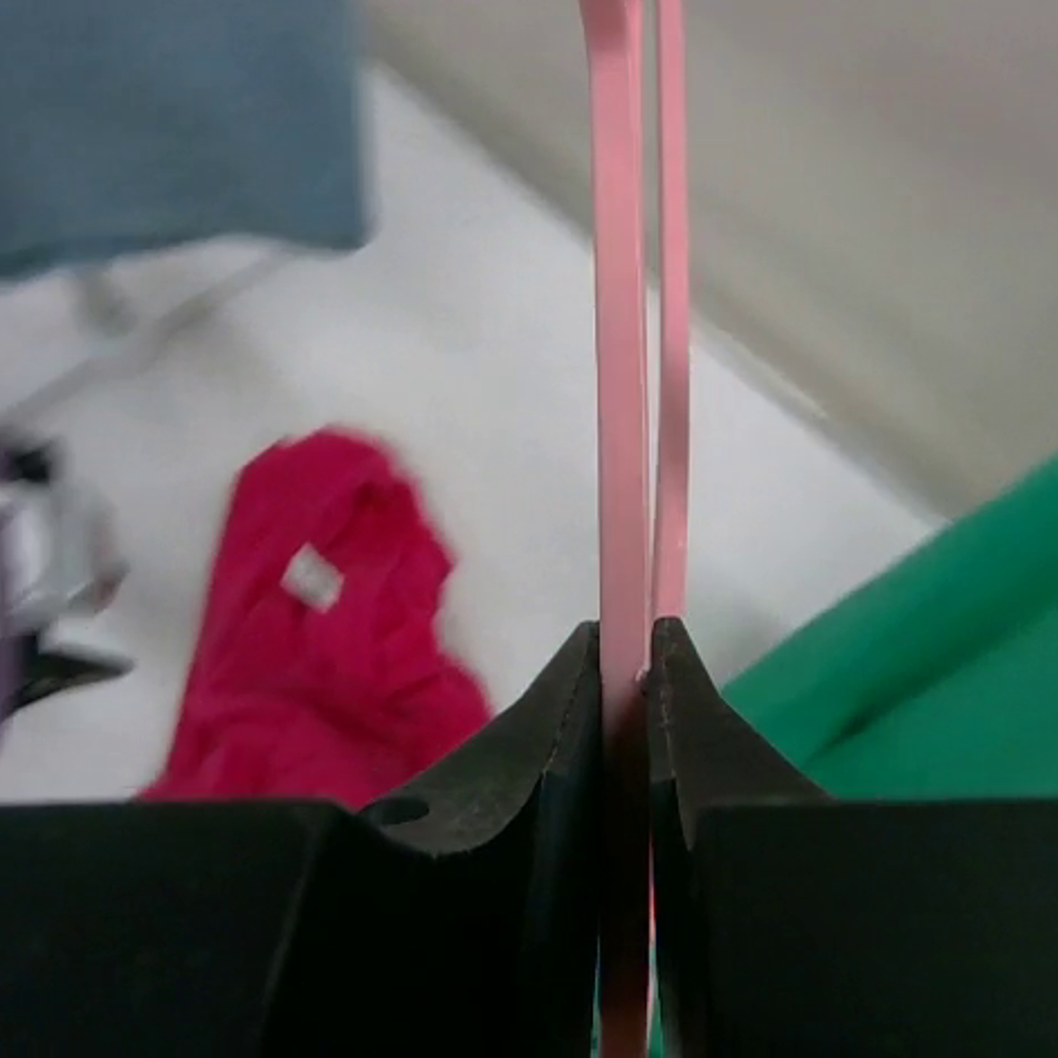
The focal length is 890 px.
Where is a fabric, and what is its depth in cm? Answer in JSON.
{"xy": [329, 692], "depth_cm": 50.3}
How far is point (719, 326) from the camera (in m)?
0.777
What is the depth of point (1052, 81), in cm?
48.8
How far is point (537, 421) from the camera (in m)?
0.690
